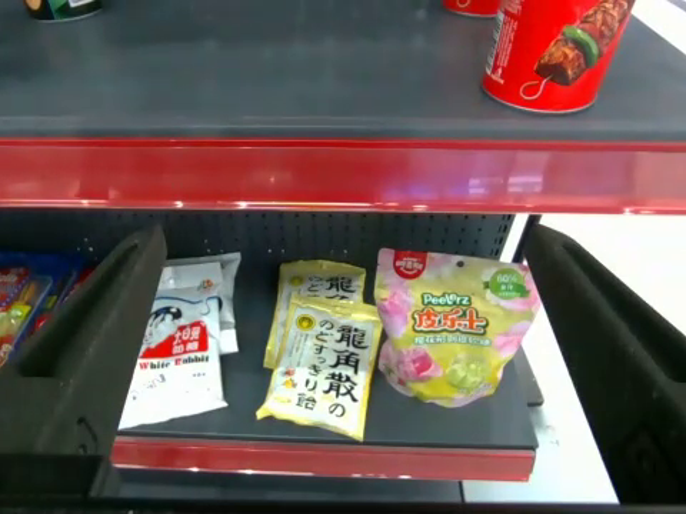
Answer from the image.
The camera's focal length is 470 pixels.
(1) Which is closer: the spot at pixel <535, 122>, the spot at pixel <110, 36>? Answer in a sentence.
Solution: It looks like the spot at pixel <535, 122> is nearer.
(2) Depth estimate for the spot at pixel <609, 203>, please. No need to be exact. Answer in a sentence.
Solution: That's 27 centimeters.
(3) What's the z-distance of the red can at pixel <559, 50> from the camera? No need to be exact. Tell me briefly.
Solution: 25 centimeters, roughly.
(4) is the camera less than 30 centimeters away from the spot at pixel <282, 170>
Reply YES or NO.
Solution: YES
(5) How far away does the spot at pixel <59, 186> sit from the point where this was shot? No need to be exact. Tell me briefly.
Solution: 25 centimeters or so.
(6) For this photo, is the spot at pixel <212, 333> or the spot at pixel <350, 197> closer to the camera? Answer in a sentence.
Solution: The spot at pixel <350, 197> is closest.
(7) If you stretched a string from the spot at pixel <282, 170> straight to the red can at pixel <559, 50>, how long would it be? No need to be exact. Tell me briefly.
Solution: roughly 16 centimeters
